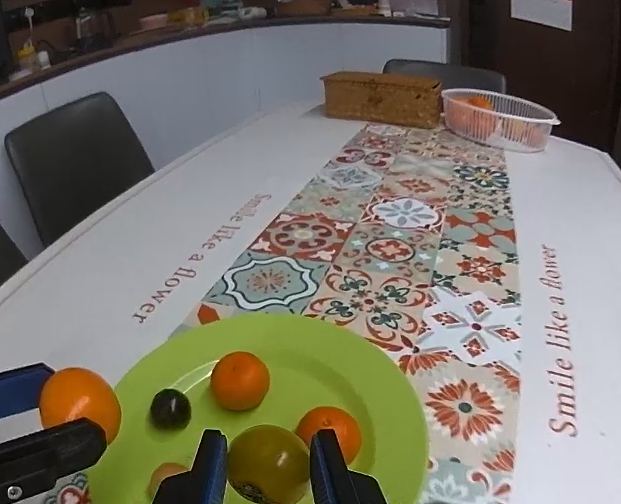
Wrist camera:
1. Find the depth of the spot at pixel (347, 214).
It's roughly 51.3 centimeters from the lens.
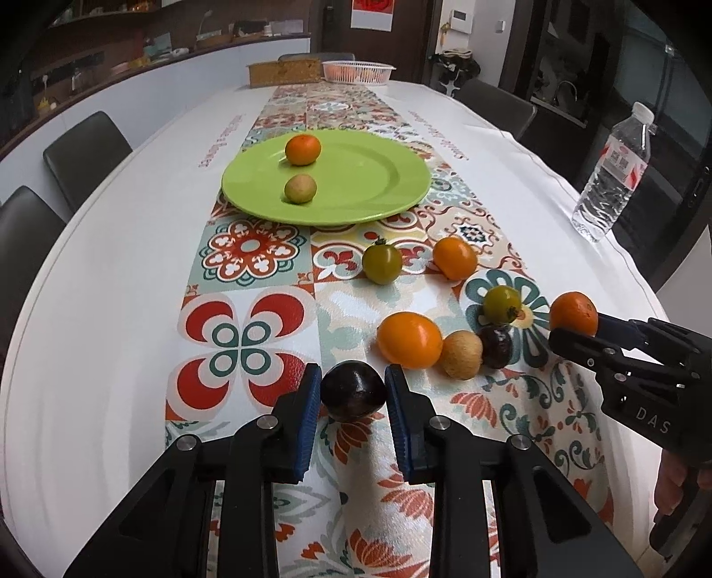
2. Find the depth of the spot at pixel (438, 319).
It's roughly 17.8 centimeters from the lens.
